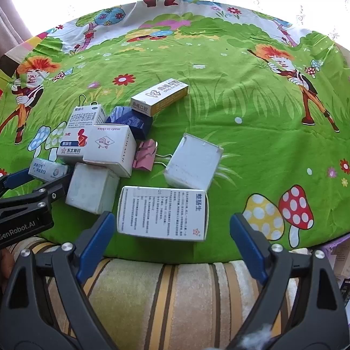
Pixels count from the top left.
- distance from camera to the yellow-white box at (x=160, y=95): 17.2cm
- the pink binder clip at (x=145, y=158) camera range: 16.9cm
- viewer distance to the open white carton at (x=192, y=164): 14.3cm
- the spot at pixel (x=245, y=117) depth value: 19.6cm
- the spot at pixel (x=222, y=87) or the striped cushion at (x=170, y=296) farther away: the spot at pixel (x=222, y=87)
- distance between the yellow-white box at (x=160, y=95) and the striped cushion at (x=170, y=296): 19.6cm
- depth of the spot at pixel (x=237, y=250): 14.8cm
